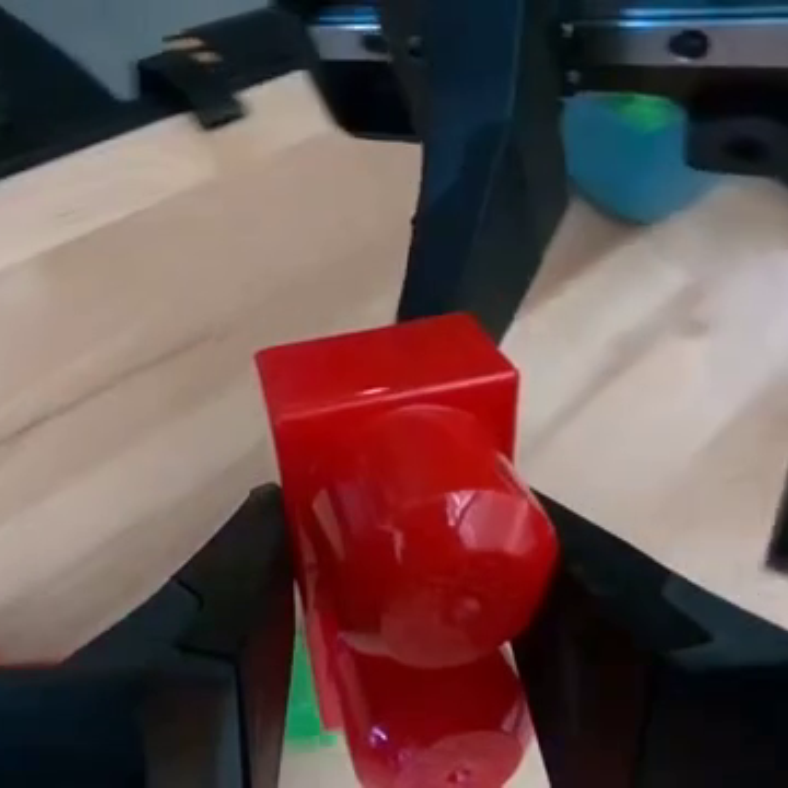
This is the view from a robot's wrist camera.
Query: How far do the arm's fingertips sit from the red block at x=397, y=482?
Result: 1.7 inches.
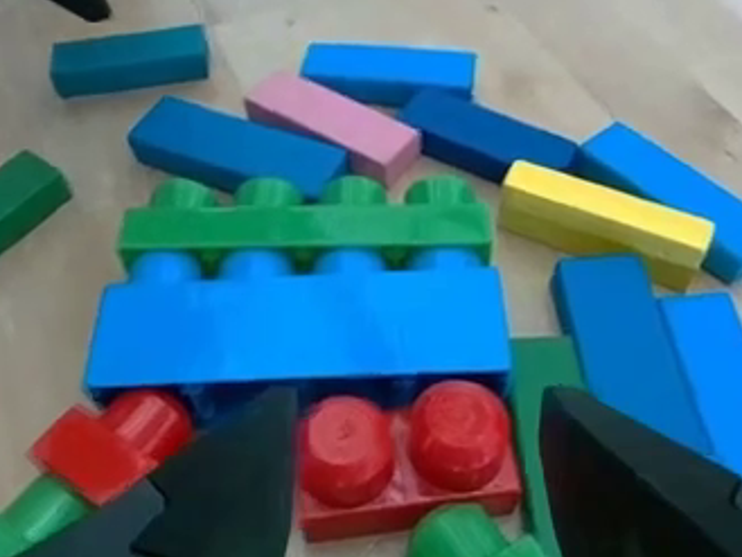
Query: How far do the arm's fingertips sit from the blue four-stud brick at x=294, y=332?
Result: 4.6 inches.
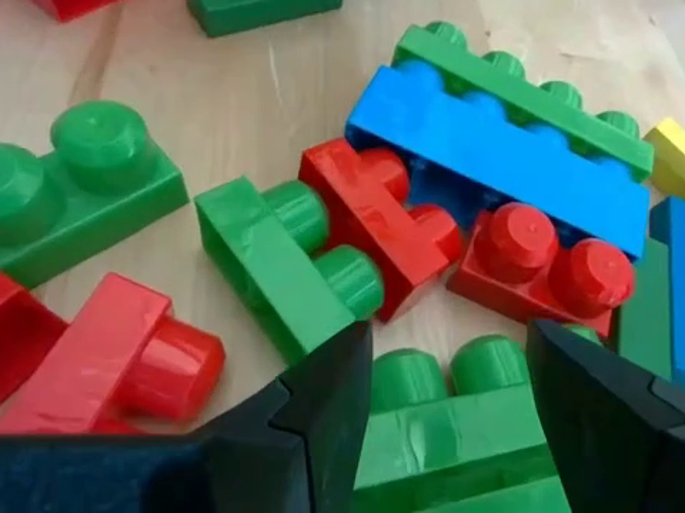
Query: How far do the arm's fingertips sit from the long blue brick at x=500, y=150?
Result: 4.1 inches.
